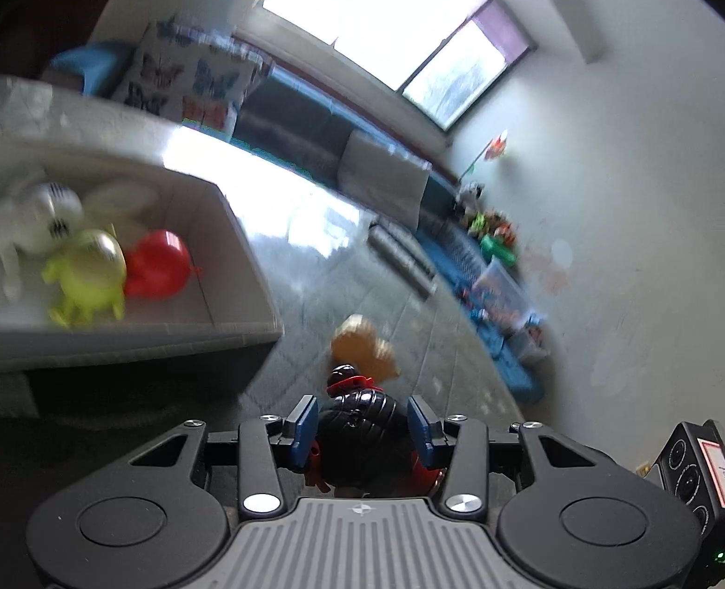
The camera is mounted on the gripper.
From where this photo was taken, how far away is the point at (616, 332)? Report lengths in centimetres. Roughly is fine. about 156 cm
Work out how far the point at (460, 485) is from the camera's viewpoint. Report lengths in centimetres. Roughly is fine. about 6 cm
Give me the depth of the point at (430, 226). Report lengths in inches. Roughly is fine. about 94 in
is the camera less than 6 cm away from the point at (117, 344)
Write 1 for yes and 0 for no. 0
